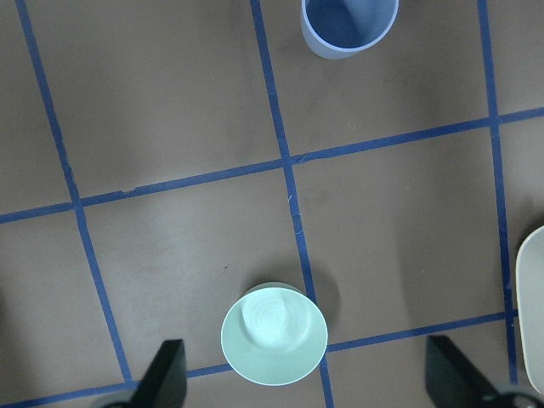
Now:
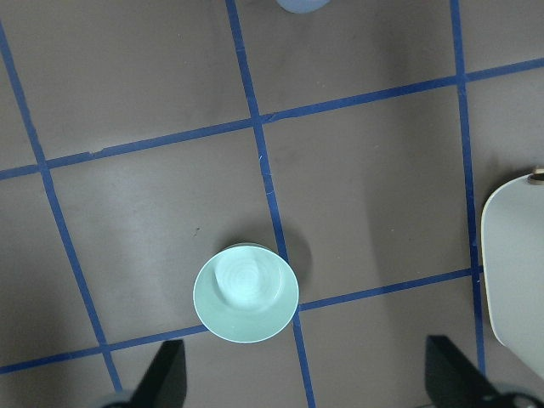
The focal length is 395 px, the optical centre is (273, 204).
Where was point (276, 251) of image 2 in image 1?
[304, 291]
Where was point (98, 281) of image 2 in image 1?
[126, 318]
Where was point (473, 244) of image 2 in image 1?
[507, 287]
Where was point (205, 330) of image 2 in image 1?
[230, 369]
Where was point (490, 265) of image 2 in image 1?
[525, 309]
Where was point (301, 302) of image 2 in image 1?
[329, 343]
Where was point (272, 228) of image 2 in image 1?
[300, 267]
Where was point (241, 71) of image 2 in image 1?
[273, 114]
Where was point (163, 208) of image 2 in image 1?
[192, 246]
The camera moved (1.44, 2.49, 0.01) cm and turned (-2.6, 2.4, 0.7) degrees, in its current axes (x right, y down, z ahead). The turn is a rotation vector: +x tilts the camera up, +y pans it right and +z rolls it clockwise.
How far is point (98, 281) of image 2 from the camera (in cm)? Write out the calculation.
Match in image 1: (126, 318)
Lens distortion: small
Without the rotation = (126, 318) rotated by (2.6, -2.4, -0.7) degrees = (110, 302)
Shift in y = 302 - 281 = 21 px
Pixels from centre = 302 - 204 = 98 px
Depth = (focal length * move down - pixels from centre * move ahead) / shift = (395 * 2.49 - 98 * 0.01) / 21 = (983.55 - 0.98) / 21 = 982.57 / 21 = 46.8 cm
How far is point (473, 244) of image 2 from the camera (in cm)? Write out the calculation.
Match in image 1: (507, 287)
Lens distortion: small
Without the rotation = (507, 287) rotated by (2.6, -2.4, -0.7) degrees = (484, 264)
Shift in y = 264 - 244 = 20 px
Pixels from centre = 264 - 204 = 60 px
Depth = (focal length * move down - pixels from centre * move ahead) / shift = (395 * 2.49 - 60 * 0.01) / 20 = (983.55 - 0.6) / 20 = 982.95 / 20 = 49.1 cm
